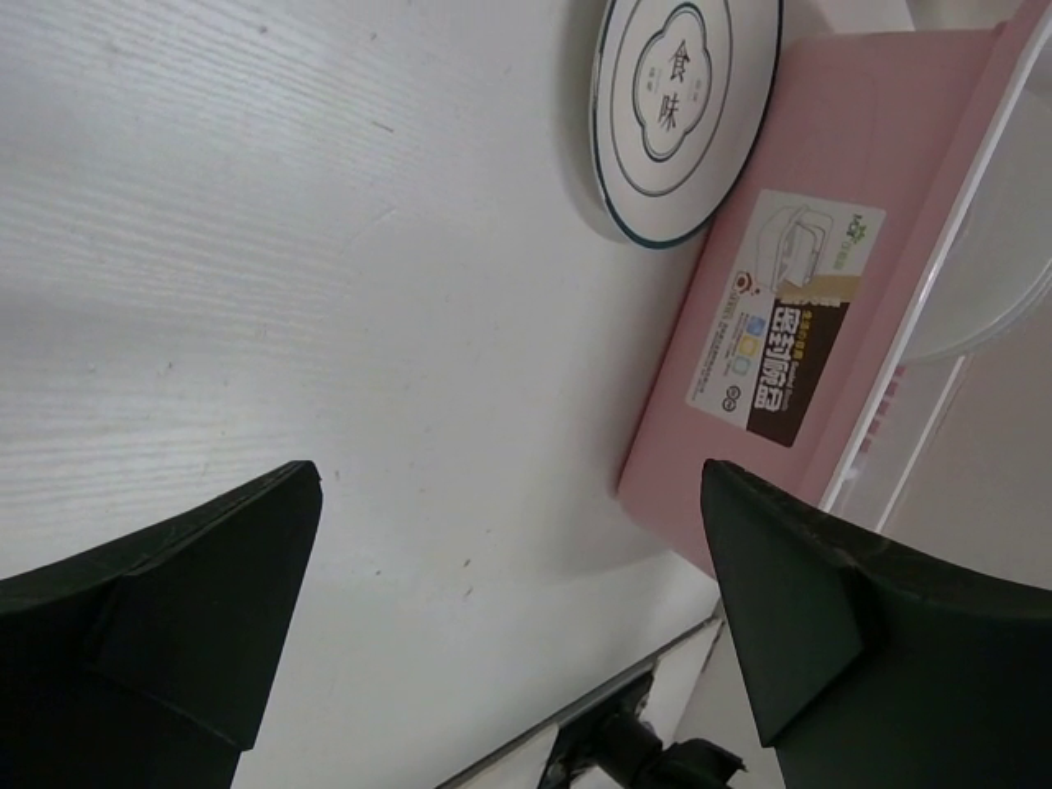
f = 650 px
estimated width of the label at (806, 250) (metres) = 0.076
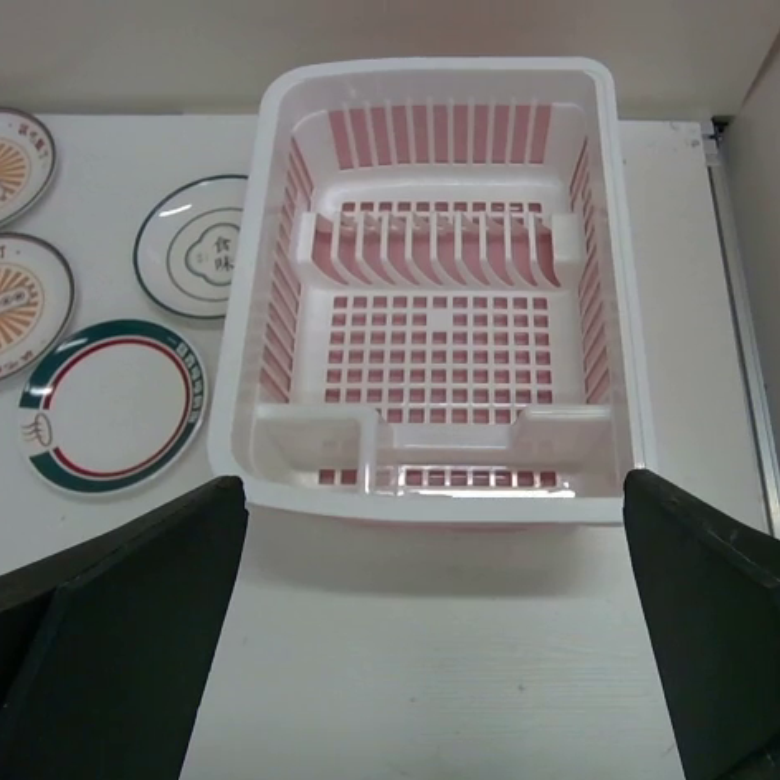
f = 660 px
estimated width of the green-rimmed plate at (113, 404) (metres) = 0.177
